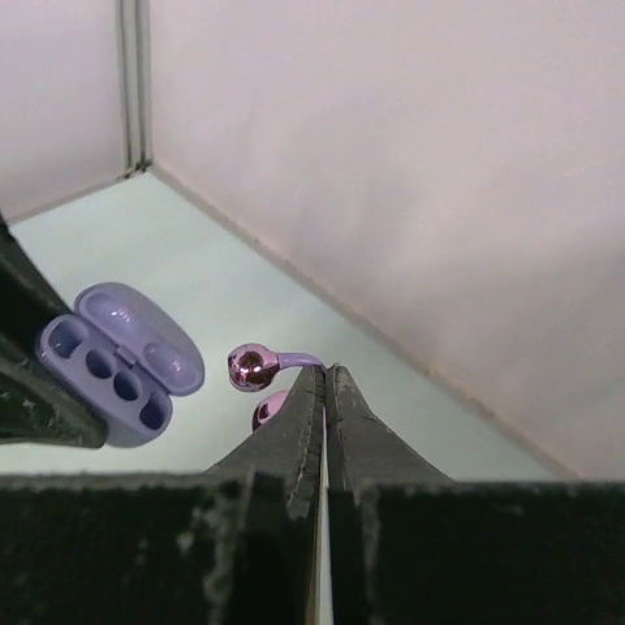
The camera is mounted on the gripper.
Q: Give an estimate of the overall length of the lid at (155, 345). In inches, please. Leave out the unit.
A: 2.3
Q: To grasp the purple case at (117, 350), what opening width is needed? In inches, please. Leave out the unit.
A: 2.2
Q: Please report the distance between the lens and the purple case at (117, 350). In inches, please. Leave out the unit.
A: 8.9
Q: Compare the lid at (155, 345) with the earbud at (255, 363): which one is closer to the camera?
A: earbud
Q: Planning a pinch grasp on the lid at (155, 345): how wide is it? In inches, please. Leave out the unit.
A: 1.0
